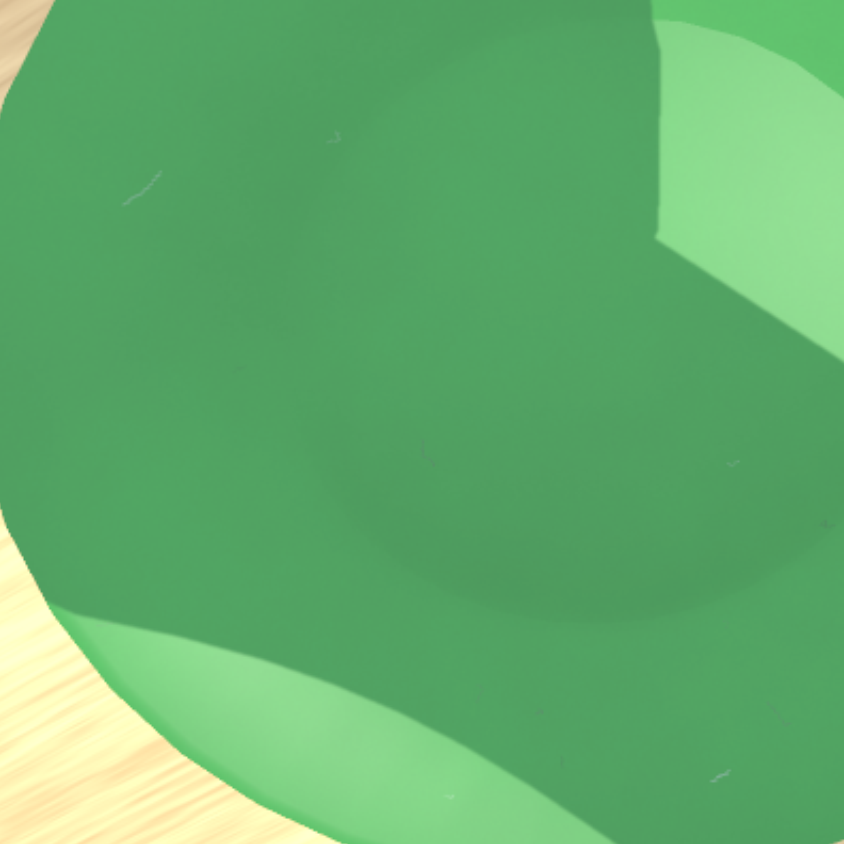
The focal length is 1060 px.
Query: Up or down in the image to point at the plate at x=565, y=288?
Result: up
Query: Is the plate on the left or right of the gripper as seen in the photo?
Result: right
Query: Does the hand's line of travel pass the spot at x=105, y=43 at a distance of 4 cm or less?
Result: Nope
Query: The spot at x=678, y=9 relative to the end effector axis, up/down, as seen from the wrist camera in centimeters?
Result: up 5.5
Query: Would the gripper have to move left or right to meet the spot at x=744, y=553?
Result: right
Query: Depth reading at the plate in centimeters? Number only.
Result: 16.5
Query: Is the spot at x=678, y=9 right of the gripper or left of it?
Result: right
